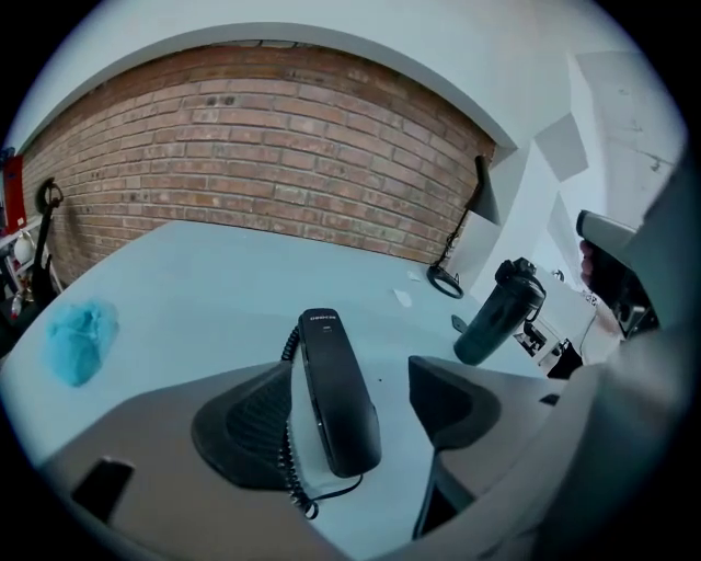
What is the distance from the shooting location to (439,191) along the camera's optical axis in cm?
59.2

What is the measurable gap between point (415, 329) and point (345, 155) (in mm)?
561

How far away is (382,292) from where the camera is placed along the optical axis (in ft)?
1.364

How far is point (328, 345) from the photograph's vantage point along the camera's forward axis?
0.176 m

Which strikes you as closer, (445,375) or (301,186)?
(445,375)

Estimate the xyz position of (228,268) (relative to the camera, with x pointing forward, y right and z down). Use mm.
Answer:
(318, -269, -21)

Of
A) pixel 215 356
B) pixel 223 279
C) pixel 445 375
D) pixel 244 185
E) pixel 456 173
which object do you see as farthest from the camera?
pixel 456 173

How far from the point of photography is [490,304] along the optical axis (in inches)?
9.47

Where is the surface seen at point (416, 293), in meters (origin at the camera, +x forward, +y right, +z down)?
(0.466, 0.197, 0.043)

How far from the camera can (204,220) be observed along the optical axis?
1.587ft

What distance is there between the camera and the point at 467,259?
2.241 feet

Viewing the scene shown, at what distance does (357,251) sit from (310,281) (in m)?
0.311

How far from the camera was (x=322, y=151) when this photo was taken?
0.458 metres

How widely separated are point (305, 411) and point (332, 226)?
0.567 metres

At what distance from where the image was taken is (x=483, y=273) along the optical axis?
2.022 feet

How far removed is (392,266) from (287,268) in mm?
373

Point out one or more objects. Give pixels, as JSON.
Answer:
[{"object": "telephone handset", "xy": [332, 389]}]

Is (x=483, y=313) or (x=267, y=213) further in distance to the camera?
(x=267, y=213)
